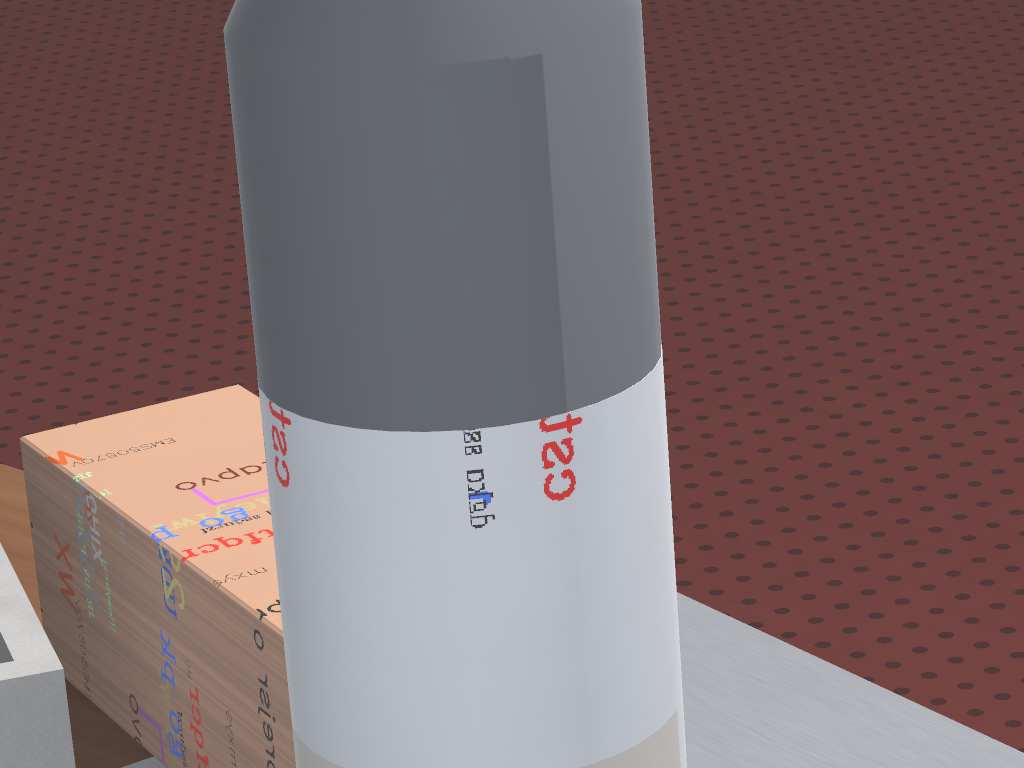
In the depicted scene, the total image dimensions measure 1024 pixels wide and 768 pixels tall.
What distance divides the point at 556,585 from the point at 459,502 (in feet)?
0.095

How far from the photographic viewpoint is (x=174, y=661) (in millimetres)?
935

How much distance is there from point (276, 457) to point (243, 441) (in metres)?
0.222

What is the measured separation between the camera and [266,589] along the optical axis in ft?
2.919

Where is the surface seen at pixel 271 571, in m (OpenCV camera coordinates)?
(-0.060, 0.047, 0.901)

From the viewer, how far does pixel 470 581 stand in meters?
0.752

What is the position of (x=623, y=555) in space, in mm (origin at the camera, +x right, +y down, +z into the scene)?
(24, 36, 766)

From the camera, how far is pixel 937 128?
438.3 cm

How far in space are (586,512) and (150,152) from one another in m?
3.817

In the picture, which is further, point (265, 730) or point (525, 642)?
point (265, 730)

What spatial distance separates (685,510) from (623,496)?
2.502 meters

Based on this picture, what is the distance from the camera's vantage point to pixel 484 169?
72.4 centimetres

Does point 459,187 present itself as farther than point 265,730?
No

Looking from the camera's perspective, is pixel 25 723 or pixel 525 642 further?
pixel 25 723

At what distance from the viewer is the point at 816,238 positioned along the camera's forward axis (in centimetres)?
399.9

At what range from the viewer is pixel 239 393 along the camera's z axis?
3.375ft

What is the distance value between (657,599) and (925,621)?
7.330ft

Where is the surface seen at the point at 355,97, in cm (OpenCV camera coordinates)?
(-3.1, -5.7, 72.0)

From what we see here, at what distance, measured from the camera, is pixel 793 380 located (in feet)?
11.700

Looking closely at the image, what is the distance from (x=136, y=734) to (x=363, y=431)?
0.835 feet

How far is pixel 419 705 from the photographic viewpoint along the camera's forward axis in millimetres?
764
